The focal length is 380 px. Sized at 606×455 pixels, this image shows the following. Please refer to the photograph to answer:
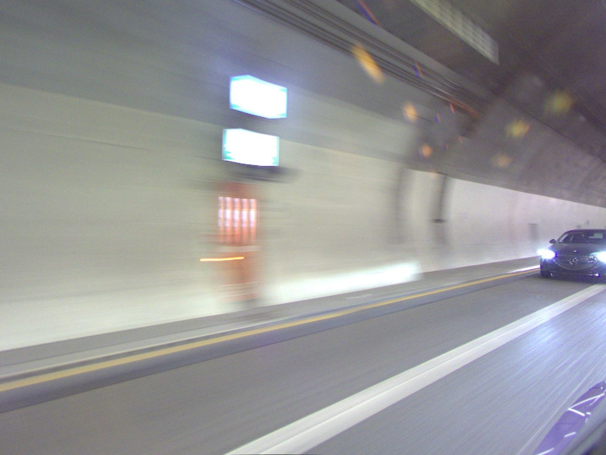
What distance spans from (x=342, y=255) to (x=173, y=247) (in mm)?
3896

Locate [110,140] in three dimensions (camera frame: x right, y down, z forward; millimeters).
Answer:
(-2662, -1156, 5022)

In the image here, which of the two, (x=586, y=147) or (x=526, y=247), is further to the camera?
(x=586, y=147)

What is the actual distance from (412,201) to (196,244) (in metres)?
7.60

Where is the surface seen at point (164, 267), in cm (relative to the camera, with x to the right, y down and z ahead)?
(-207, 57, 550)

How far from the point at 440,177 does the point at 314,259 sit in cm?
666

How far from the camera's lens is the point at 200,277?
231 inches

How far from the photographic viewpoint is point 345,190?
28.1 ft

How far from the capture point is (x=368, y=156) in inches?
349

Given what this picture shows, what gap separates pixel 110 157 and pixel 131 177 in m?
0.39

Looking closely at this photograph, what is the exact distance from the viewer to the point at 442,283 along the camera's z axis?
9572 millimetres

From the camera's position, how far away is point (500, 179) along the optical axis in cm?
1573

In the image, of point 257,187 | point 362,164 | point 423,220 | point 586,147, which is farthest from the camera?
point 586,147

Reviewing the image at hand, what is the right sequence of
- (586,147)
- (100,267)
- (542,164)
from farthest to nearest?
(586,147)
(542,164)
(100,267)

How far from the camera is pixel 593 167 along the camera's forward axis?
23.1 metres

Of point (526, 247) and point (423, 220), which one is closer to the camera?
point (423, 220)

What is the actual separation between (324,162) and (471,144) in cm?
729

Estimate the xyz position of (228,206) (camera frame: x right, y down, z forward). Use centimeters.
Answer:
(-129, -34, 645)

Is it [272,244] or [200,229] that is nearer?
[200,229]

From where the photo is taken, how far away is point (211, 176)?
6162 mm

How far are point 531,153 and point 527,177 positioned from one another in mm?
1559

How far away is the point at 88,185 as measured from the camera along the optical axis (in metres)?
4.88

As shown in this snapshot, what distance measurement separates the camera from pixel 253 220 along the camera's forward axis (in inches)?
268
